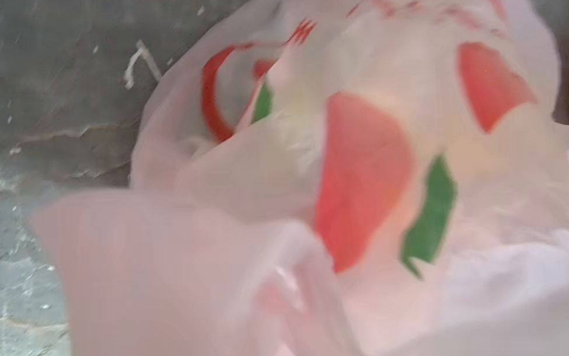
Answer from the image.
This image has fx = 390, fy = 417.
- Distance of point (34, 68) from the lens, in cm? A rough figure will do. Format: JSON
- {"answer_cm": 18}
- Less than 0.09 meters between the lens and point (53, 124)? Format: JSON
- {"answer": false}
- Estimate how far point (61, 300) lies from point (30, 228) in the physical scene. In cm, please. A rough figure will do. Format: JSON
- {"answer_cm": 4}
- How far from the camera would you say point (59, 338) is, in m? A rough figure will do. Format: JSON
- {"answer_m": 0.19}
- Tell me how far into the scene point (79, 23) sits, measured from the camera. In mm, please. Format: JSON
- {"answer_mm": 191}
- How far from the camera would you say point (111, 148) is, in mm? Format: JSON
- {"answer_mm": 204}
